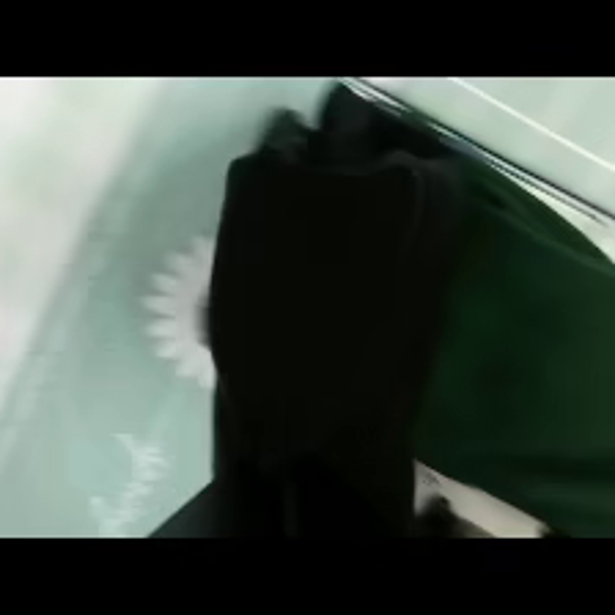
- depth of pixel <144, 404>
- 52.5 cm.
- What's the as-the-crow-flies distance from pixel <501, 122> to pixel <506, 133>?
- 0.8 cm.
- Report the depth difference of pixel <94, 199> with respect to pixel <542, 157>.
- 7.3 cm.
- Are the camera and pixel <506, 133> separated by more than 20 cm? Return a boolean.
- True
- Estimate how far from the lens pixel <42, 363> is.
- 54.0 cm.
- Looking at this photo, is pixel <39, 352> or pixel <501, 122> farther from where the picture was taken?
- Pixel <39, 352>.
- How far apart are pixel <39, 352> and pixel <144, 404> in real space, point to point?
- 10.3 cm.
